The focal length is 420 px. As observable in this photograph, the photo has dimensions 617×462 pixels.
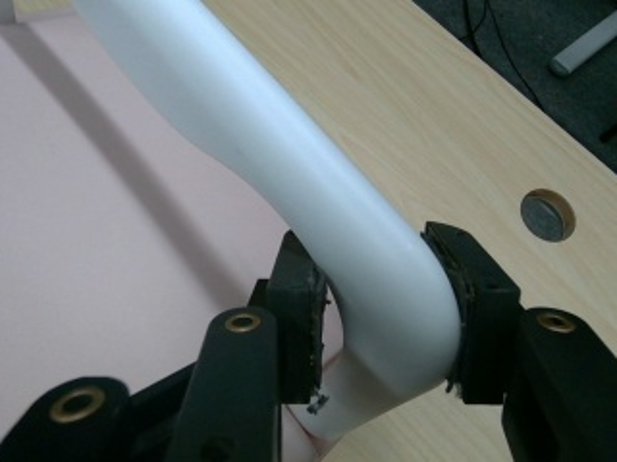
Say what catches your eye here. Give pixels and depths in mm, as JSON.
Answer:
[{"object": "white bar", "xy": [353, 253], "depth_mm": 80}]

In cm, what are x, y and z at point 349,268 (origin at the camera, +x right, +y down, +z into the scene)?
(0.8, 0.7, 8.1)

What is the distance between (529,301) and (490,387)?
0.919 ft

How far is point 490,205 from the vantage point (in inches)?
13.71

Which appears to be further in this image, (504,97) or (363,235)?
(504,97)

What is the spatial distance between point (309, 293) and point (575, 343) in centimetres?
4.4

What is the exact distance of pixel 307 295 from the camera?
0.250ft

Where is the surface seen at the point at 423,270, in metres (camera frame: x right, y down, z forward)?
(0.022, 0.008, 0.078)

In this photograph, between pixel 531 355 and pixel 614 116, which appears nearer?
pixel 531 355

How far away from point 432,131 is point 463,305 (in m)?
0.324

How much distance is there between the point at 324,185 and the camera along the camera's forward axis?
81mm

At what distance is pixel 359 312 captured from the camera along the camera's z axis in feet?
0.271

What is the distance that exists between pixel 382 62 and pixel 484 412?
0.316 m

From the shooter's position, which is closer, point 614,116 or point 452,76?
point 452,76

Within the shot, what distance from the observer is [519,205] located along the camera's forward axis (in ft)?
1.147

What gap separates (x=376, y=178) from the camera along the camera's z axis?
0.352m

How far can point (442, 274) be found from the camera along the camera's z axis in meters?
0.081

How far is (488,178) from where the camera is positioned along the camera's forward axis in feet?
1.173
